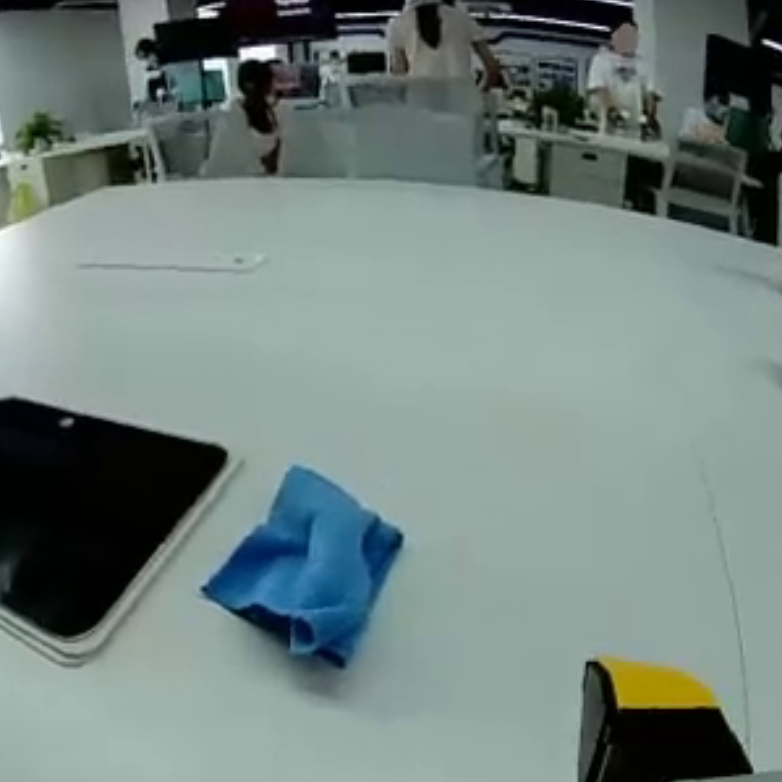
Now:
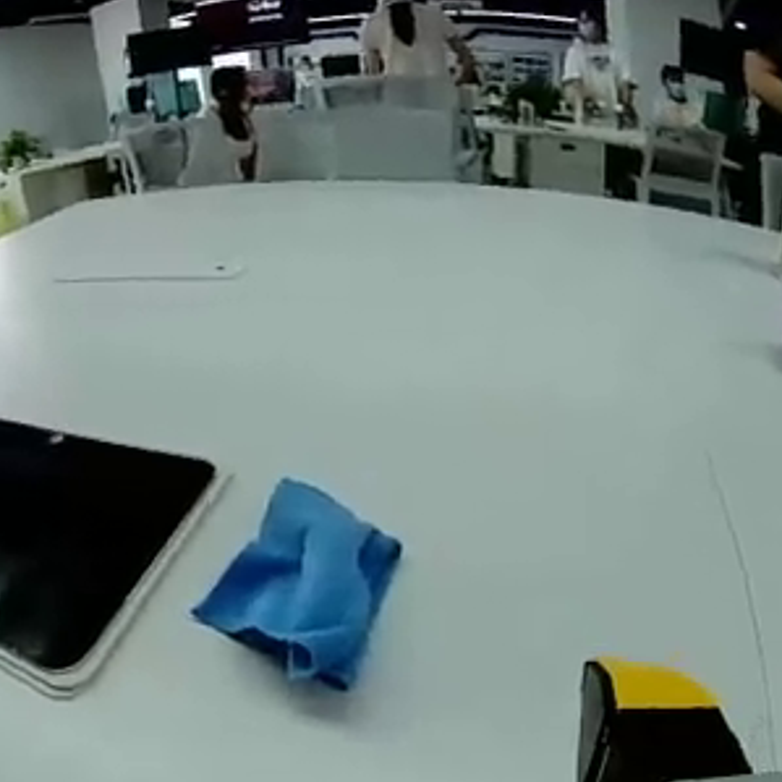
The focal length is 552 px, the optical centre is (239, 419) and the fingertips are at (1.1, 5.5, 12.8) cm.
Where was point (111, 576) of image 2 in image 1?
[123, 552]
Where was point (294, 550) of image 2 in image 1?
[301, 534]
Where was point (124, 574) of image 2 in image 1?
[136, 550]
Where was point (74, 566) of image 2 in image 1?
[87, 540]
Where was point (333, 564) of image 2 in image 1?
[338, 549]
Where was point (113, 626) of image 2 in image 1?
[124, 598]
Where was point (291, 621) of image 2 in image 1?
[295, 599]
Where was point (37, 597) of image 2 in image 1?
[51, 569]
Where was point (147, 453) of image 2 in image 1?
[161, 436]
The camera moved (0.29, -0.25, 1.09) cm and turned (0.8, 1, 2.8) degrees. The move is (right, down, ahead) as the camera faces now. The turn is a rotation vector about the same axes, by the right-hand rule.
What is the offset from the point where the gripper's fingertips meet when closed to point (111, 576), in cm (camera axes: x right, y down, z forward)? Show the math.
In image 1: (123, 552)
Lens distortion: too large to triangulate
Estimated depth ≈ 25.9 cm
Right of the camera ≈ -6.3 cm
Down from the camera ≈ 7.8 cm
From the fingertips = (right, down, depth) - fingertips = (-6.3, 7.8, 25.9) - (1.1, 5.5, 12.8) = (-7.4, 2.3, 13.1) cm
Between the fingers? no
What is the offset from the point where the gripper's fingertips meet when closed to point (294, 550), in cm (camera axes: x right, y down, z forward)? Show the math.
In image 1: (301, 534)
Lens distortion: small
With the camera's turn undone = (301, 534) rotated by (-0.8, -1, -2.8) degrees = (297, 539)
Disparity in y = 539 - 550 = -11 px
Pixels from centre = 539 - 419 = 120 px
Depth = (focal length × move down - pixels from centre × move ahead) / disparity = (552 × (-0.25) - 120 × 1.09) / (-11) = (-138 - 130.8) / (-11) = -268.8 / (-11) = 24.4 cm
Right of the camera ≈ 2.5 cm
Down from the camera ≈ 6.0 cm
From the fingertips = (right, down, depth) - fingertips = (2.5, 6.0, 24.4) - (1.1, 5.5, 12.8) = (1.4, 0.5, 11.6) cm
Between the fingers? no
